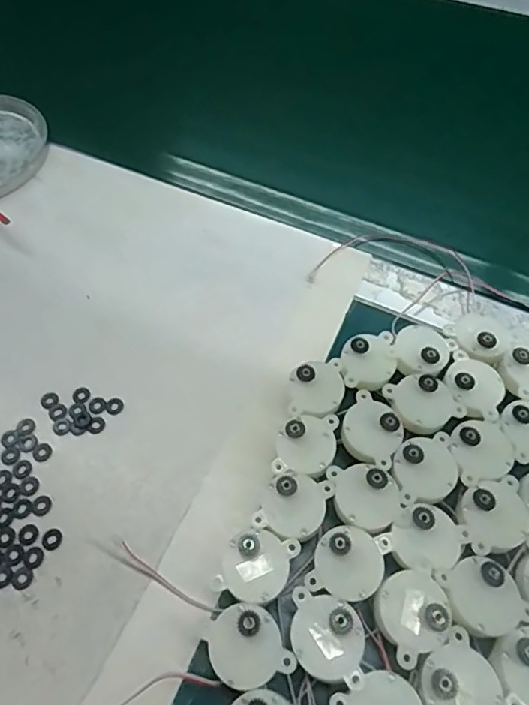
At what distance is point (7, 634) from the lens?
0.884 feet

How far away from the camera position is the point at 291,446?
0.973ft

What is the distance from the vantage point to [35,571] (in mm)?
285

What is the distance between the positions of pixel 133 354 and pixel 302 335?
112 mm

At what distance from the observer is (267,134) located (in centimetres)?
99.7

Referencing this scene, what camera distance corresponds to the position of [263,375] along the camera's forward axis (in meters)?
0.340

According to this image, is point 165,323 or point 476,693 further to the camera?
point 165,323

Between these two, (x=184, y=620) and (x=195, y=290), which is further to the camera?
(x=195, y=290)

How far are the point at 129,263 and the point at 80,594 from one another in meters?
0.212

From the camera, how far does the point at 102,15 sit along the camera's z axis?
96.4 centimetres

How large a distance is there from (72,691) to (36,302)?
9.07 inches

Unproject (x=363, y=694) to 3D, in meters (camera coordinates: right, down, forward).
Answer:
(0.039, 0.139, 0.244)

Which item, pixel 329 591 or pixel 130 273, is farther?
pixel 130 273

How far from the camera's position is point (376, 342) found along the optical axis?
32.5 centimetres

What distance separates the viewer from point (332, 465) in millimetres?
292

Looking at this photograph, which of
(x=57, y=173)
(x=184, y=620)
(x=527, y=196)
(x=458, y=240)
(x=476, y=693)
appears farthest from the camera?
(x=458, y=240)

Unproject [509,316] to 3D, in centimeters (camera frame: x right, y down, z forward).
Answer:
(16.1, -2.9, 36.8)

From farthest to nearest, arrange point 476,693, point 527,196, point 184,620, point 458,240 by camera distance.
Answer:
1. point 458,240
2. point 527,196
3. point 184,620
4. point 476,693

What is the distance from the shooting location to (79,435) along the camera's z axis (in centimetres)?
32.1

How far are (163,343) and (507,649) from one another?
241 mm

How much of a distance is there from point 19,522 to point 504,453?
0.262 meters

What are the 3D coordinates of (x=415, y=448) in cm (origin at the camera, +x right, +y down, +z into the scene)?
(7.7, 4.6, 29.1)

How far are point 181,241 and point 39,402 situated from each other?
0.151m
